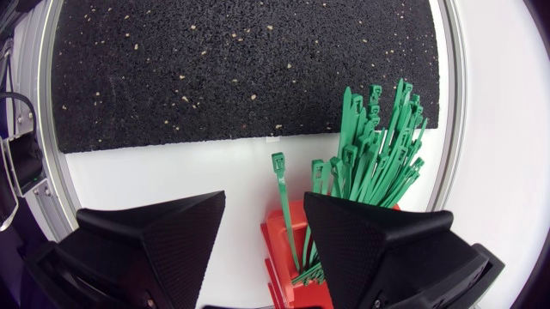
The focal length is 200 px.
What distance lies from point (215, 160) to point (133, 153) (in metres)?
0.09

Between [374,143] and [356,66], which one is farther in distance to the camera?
[356,66]

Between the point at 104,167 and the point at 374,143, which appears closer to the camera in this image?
the point at 374,143

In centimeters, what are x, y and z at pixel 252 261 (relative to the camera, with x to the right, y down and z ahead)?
(-2.1, 16.8, 24.4)

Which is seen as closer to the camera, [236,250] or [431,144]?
[236,250]

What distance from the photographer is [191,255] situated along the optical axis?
7.1 centimetres

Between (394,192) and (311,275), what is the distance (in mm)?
195

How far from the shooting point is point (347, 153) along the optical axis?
0.388 ft

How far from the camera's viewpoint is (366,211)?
6.6 centimetres

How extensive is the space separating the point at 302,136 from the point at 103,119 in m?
0.22

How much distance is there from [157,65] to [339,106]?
189 mm

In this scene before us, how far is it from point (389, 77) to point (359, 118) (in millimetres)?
154

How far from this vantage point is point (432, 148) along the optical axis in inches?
11.08

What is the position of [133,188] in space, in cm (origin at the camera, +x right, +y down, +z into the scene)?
(-14.9, 4.9, 17.8)

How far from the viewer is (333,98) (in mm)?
195

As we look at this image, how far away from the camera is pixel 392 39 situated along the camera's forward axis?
0.19 meters

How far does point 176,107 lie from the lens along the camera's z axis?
16.5 centimetres

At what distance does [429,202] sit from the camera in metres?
0.33

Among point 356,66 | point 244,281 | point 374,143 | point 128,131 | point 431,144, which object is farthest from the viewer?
point 431,144

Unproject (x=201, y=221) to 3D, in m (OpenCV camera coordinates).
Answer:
(-0.030, 0.035, 0.082)

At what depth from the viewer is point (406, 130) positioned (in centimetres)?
12.5

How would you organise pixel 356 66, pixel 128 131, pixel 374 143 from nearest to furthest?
pixel 374 143, pixel 128 131, pixel 356 66

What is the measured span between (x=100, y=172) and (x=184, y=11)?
198mm
